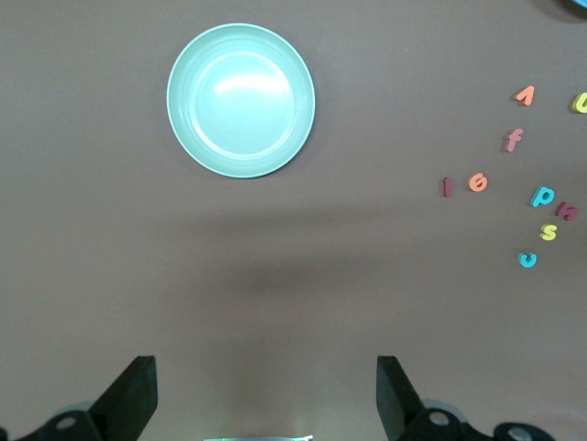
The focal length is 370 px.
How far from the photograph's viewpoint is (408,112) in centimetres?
52.5

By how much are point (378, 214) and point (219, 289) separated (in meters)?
0.27

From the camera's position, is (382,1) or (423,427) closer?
(423,427)

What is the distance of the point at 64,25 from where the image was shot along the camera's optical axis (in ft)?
1.61

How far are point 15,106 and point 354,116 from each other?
0.47m

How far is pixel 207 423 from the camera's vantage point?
0.64m

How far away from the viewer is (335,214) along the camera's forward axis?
55.8 cm

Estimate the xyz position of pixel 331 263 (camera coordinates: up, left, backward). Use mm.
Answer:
(-67, -58, -576)

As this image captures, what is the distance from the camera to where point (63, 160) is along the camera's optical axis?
20.97 inches

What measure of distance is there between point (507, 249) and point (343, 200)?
10.57 inches

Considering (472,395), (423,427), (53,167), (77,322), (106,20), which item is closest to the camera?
(423,427)

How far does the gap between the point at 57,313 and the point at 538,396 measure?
81.6 cm

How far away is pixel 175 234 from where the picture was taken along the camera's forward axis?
0.56 metres

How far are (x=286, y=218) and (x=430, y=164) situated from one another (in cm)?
22.4

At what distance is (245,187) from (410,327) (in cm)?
34.6

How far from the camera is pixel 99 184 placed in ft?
1.78

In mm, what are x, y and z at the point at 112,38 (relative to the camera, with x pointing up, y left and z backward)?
(244, 242, -495)

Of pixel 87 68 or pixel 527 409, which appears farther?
pixel 527 409

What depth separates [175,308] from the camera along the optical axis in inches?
23.22

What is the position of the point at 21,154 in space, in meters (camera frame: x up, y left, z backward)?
(0.094, 0.390, -0.530)

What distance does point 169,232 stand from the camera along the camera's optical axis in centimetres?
56.0

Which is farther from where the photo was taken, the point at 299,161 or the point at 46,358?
the point at 46,358

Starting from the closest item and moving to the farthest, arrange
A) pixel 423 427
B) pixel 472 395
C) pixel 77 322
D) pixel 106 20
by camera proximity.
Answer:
pixel 423 427 < pixel 106 20 < pixel 77 322 < pixel 472 395
